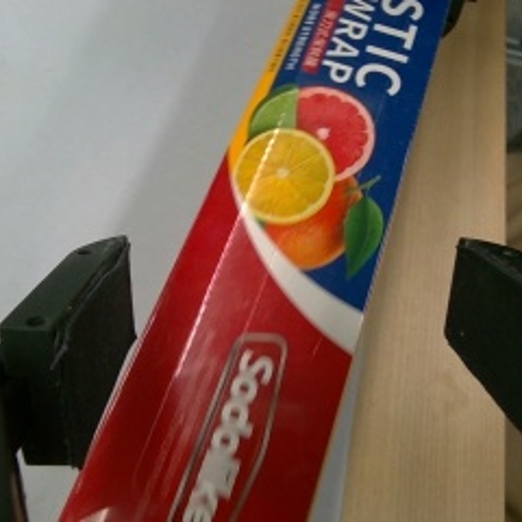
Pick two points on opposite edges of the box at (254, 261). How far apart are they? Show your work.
Physical size: about 4.9 cm
Edges: (190, 234), (364, 308)
Size in pixels = sqrt((364 - 190)^2 + (308 - 234)^2) = 189 px
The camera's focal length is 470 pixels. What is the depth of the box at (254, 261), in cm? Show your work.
Depth = focal length * physical size / size in pixels = 470 * 4.9 / 189 = 12.2 cm
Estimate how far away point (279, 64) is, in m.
0.140
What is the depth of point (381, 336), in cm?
22.3
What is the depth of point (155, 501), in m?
0.105
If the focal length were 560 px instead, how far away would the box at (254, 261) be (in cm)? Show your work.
Depth = focal length * physical size / size in pixels = 560 * 4.9 / 189 = 14.5 cm
